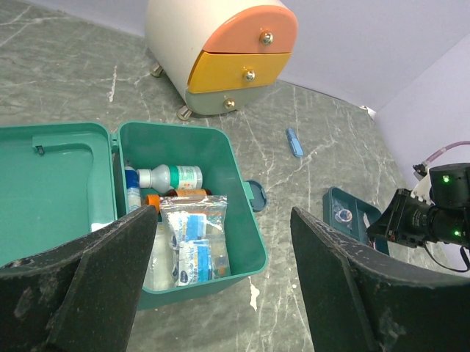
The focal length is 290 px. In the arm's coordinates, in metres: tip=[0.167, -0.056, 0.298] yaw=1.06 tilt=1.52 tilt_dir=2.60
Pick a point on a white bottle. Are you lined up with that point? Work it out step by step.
White bottle: at (165, 177)
Where the gripper would land, going straight down: (156, 292)
Offset right in the image ≈ 0.001 m
Offset up in the image ≈ 0.189 m
Image right, in the arm's axes = (cos(yaw), sin(yaw)) = (cos(1.06), sin(1.06)) = (0.489, 0.872)
Image up, in the arm's axes = (-sin(yaw), cos(yaw)) = (-0.872, 0.489)
Move = offset right · image right + offset up · image up = 0.001 · (0.489, 0.872) + 0.189 · (-0.872, 0.489) = (-0.164, 0.093) m
Goal = tip + move = (0.167, -0.056) + (-0.164, 0.093) = (0.003, 0.037) m
Length of the move = √((-0.164)² + 0.093²) = 0.189 m
Lined up (within 0.02 m)? 0.189 ≥ 0.02, so no
